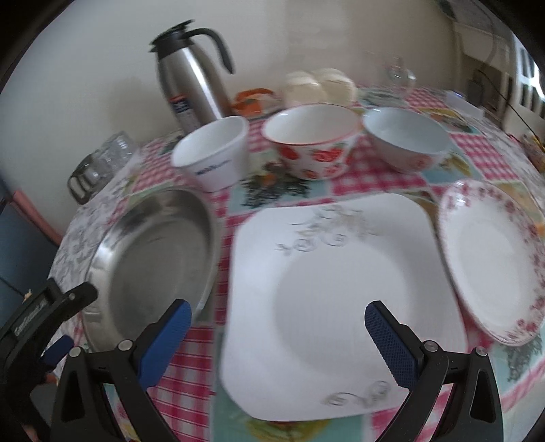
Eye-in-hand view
I want to know how far the steel thermos jug at pixel column 191, row 78 is from the white square plate at pixel column 333, row 298. Report lengths in millimeters.
Roughly 435 millimeters in a straight line.
Compute the norm of the vector from the point at column 340, row 355 to the pale blue bowl at pixel column 405, row 139. Report lengths in millimeters.
Close to 253 millimeters.
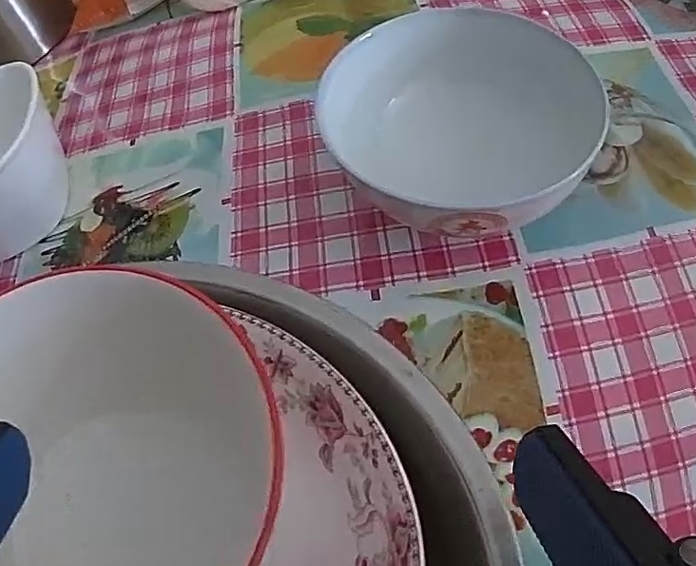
I want to know how far the point at column 499, row 262 is from the floral plate at pixel column 352, row 536. Report lengths in millimeters.
Roughly 127 millimeters in a straight line.
Compute the norm of the vector from the point at column 442, row 555 to the point at column 164, row 7. Report lengths in millimeters.
Close to 413 millimeters.
